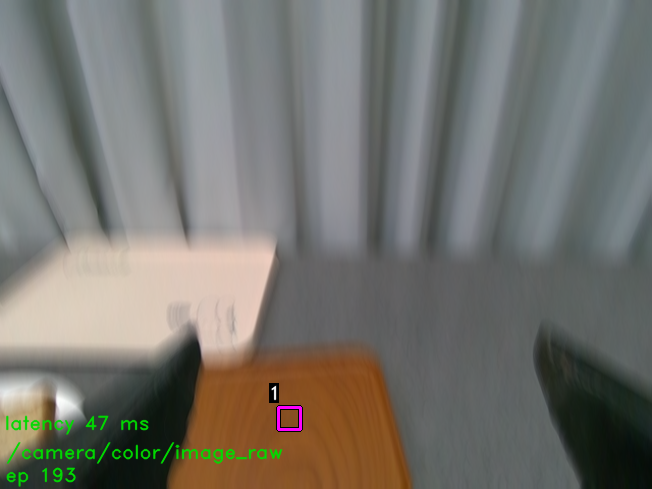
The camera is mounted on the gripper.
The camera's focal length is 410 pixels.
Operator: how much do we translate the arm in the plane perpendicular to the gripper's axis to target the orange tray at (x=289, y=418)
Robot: left by 0.046 m / down by 0.283 m
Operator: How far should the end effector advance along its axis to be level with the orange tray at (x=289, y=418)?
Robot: 0.193 m
